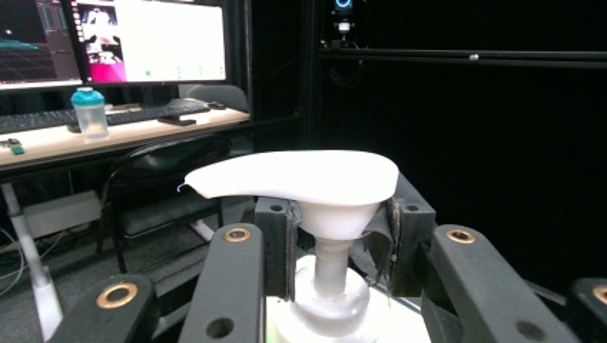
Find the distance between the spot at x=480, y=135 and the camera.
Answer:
roughly 101.3 cm
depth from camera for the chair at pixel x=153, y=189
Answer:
roughly 129.9 cm
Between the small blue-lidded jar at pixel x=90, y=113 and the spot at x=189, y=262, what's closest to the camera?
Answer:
the small blue-lidded jar at pixel x=90, y=113
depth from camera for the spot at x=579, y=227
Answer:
roughly 89.1 cm
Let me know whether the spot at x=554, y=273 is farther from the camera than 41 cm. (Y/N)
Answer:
Y
